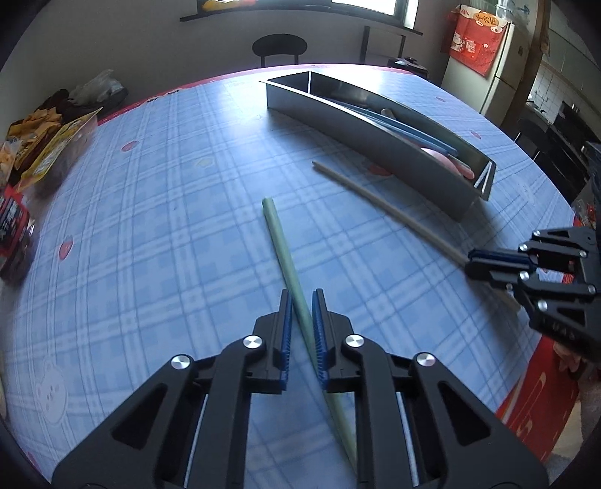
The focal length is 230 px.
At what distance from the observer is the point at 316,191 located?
18.3cm

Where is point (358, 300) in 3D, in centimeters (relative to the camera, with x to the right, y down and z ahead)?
(3.5, 3.5, 13.3)

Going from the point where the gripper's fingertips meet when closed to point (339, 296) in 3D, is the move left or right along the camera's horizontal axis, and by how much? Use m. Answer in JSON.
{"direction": "right", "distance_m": 0.023}

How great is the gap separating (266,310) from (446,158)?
202mm

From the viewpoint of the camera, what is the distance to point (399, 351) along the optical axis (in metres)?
0.12

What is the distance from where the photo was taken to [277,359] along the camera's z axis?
75 mm

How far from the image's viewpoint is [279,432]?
89 millimetres

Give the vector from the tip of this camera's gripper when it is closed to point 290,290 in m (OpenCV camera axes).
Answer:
(-0.006, -0.006, 0.004)

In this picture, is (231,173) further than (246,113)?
No

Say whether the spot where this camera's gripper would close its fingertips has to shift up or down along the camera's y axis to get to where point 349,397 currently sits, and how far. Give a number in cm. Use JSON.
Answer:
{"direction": "down", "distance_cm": 4.8}

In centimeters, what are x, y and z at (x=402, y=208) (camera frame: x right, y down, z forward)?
(8.4, -2.7, 17.7)

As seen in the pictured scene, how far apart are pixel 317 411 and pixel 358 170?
19.1 centimetres

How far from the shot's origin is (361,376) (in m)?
0.06

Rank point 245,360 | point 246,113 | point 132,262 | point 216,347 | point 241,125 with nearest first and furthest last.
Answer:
point 245,360
point 216,347
point 132,262
point 241,125
point 246,113

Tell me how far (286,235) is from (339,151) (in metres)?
0.12

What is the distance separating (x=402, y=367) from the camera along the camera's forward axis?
71mm

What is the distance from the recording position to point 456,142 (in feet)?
0.64

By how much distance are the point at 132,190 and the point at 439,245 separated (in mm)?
278

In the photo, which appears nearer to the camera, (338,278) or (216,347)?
(216,347)

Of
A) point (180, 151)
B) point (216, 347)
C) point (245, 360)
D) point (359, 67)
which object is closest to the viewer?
point (245, 360)

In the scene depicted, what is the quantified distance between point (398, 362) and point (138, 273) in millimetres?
165

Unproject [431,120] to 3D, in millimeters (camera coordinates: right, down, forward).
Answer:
(147, -136, 206)

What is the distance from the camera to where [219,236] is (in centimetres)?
15.5

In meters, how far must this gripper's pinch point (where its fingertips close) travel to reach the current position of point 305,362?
0.04

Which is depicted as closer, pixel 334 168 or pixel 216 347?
pixel 216 347

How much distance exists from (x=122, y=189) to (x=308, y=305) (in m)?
0.21

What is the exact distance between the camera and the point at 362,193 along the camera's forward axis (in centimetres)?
18.3
